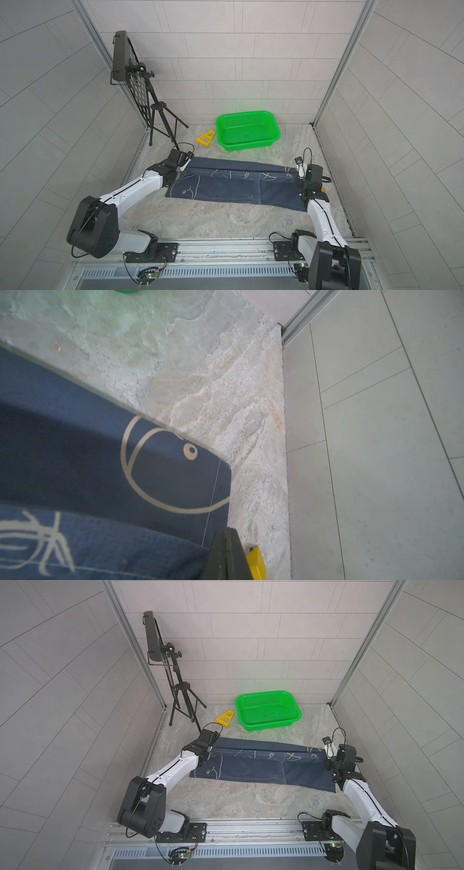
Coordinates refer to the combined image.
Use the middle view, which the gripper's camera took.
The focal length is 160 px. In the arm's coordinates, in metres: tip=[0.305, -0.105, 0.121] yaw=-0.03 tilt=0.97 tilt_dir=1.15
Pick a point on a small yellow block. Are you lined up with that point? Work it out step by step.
Small yellow block: at (256, 559)
Where the gripper would land, going straight down: (182, 526)
Error right in the picture ≈ 0.095 m
Error up in the picture ≈ -0.036 m
Picture right, in the arm's axes = (cos(yaw), sin(yaw)) = (cos(-0.03), sin(-0.03)) = (1.000, -0.030)
Picture up, in the arm's axes = (-sin(yaw), cos(yaw)) = (0.030, 1.000)
Move = error right × picture right + error up × picture up = 0.095 × (1.000, -0.030) + (-0.036) × (0.030, 1.000) = (0.094, -0.039) m
Target = tip + move = (0.305, -0.105) + (0.094, -0.039) = (0.399, -0.144) m
Length of the move = √(0.094² + (-0.039)²) = 0.102 m
Lined up (within 0.02 m)? 0.102 ≥ 0.02, so no
